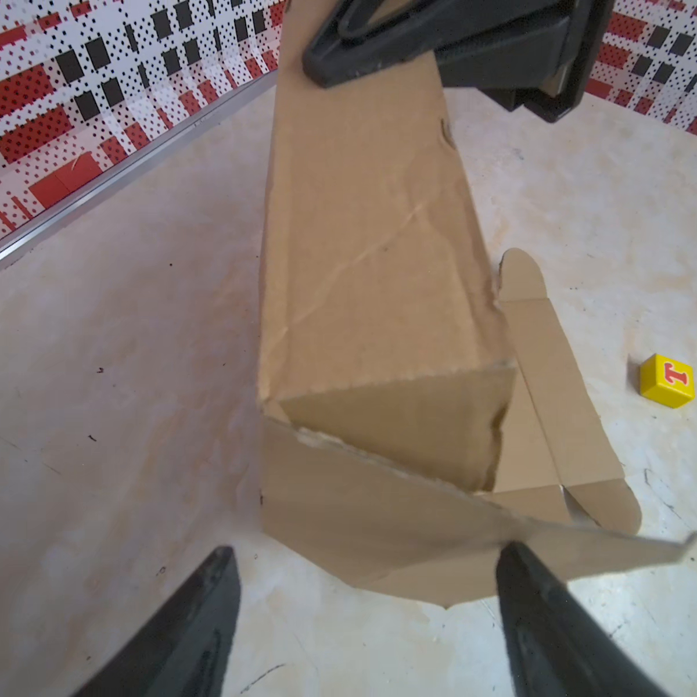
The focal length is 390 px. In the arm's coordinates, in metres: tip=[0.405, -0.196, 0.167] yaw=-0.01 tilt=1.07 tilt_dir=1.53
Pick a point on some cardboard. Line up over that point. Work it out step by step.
Cardboard: at (387, 366)
Spot straight below the gripper: (355, 606)
Error right in the picture: about 0.002 m
Error up in the picture: about 0.024 m
Picture right, in the arm's axes = (cos(yaw), sin(yaw)) = (cos(-0.01), sin(-0.01)) = (1.000, -0.010)
Picture up, in the arm's axes = (-sin(yaw), cos(yaw)) = (0.010, 1.000)
Move = error right * picture right + error up * picture up = 0.002 * (1.000, -0.010) + 0.024 * (0.010, 1.000) = (0.002, 0.024) m
New position = tip + move = (0.405, -0.196) + (0.002, 0.024) = (0.407, -0.172) m
Length of the move = sqrt(0.002^2 + 0.024^2) = 0.024 m
Lined up before moving (within 0.02 m)? 0.024 >= 0.02, so no
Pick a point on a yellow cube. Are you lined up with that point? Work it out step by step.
Yellow cube: at (665, 376)
Spot straight below the gripper: (355, 606)
Error right in the picture: about 0.239 m
Error up in the picture: about 0.137 m
Picture right, in the arm's axes = (cos(yaw), sin(yaw)) = (cos(-0.01), sin(-0.01)) = (1.000, -0.010)
Picture up, in the arm's axes = (-sin(yaw), cos(yaw)) = (0.010, 1.000)
Move = error right * picture right + error up * picture up = 0.239 * (1.000, -0.010) + 0.137 * (0.010, 1.000) = (0.240, 0.135) m
New position = tip + move = (0.405, -0.196) + (0.240, 0.135) = (0.645, -0.061) m
Length of the move = sqrt(0.240^2 + 0.135^2) = 0.275 m
Lined up (within 0.02 m)? 0.275 >= 0.02, so no
